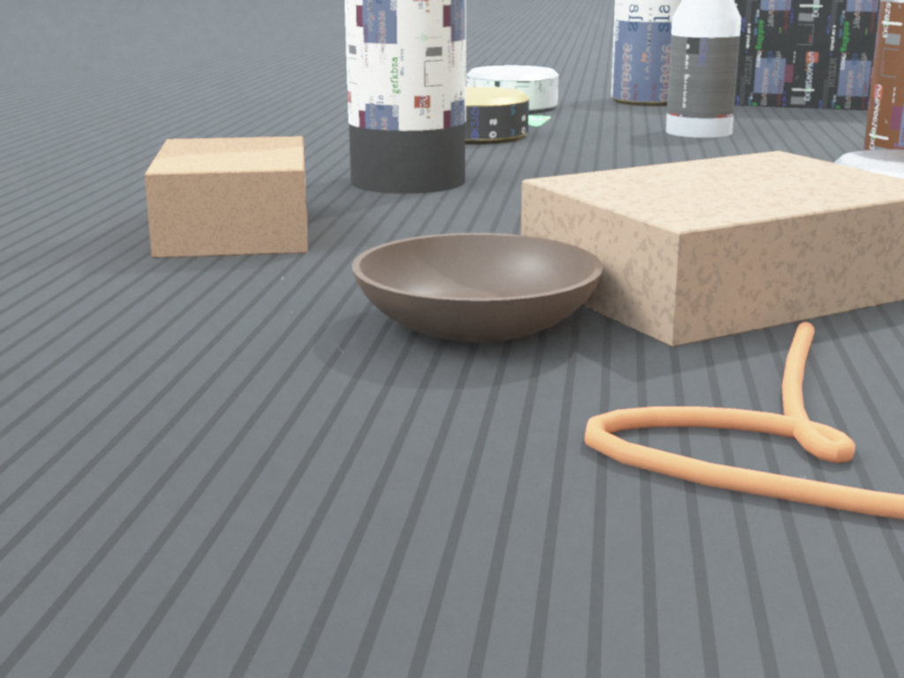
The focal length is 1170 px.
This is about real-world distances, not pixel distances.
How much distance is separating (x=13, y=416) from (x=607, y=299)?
9.52 inches

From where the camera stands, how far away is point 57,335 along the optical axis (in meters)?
0.481

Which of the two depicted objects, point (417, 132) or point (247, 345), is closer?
point (247, 345)

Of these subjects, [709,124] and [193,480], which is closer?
[193,480]

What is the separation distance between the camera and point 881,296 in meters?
0.515

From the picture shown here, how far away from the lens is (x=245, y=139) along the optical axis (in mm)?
671

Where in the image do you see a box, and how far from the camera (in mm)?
(727, 241), 462 mm

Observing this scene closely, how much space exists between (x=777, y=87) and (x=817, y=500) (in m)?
0.836

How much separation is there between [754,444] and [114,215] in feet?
1.438

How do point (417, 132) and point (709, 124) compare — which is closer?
point (417, 132)

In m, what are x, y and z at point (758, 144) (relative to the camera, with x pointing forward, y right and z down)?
(0.909, 0.239, -0.151)

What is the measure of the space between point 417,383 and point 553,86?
2.274 ft

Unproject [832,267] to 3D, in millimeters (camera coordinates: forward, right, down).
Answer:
(495, 161, -30)

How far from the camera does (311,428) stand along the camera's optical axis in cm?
39.0

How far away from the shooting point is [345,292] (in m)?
0.537

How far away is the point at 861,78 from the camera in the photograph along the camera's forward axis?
1071 mm

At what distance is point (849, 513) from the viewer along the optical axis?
332 millimetres

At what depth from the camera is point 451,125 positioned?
2.423 feet
